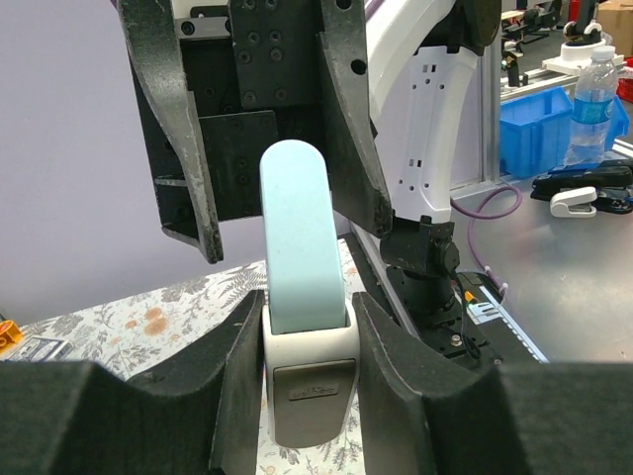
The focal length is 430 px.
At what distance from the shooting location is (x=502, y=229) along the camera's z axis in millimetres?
709

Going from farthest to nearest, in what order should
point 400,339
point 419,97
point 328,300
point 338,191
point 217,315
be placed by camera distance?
point 217,315, point 419,97, point 338,191, point 328,300, point 400,339

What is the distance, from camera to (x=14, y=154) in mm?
704

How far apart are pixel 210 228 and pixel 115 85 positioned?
66.1 cm

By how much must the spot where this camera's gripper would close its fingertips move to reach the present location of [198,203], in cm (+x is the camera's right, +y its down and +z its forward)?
(-3.8, -3.2, -0.8)

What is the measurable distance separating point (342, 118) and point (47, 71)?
0.678 meters

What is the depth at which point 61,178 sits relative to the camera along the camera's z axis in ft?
2.408

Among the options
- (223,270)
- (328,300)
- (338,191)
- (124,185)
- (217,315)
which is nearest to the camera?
(328,300)

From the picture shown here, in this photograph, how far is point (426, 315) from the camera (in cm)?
56.4

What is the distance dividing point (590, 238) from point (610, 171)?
0.393ft

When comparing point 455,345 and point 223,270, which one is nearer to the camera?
point 455,345

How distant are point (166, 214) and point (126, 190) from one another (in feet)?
2.089

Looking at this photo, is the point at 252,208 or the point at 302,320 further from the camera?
the point at 252,208

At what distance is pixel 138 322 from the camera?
2.362 feet

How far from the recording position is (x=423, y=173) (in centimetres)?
48.6

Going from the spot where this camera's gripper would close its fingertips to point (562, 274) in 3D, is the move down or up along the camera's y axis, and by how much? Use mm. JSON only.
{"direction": "down", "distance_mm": 32}

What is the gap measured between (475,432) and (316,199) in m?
0.108

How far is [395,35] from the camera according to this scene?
371 mm

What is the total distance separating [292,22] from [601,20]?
4156 mm

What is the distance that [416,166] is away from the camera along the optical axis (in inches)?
19.27

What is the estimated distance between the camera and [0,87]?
0.655 m

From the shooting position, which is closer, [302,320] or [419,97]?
[302,320]

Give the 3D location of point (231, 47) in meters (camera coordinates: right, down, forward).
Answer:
(-0.040, -0.090, 0.202)

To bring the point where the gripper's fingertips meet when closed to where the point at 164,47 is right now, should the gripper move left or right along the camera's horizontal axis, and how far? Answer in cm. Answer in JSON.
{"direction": "left", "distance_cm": 6.0}

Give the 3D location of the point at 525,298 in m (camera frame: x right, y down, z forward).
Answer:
(0.282, 0.082, 0.568)

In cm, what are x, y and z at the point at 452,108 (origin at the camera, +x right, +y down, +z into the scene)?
(15.0, -14.2, 46.7)

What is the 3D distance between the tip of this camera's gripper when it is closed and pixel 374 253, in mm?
595
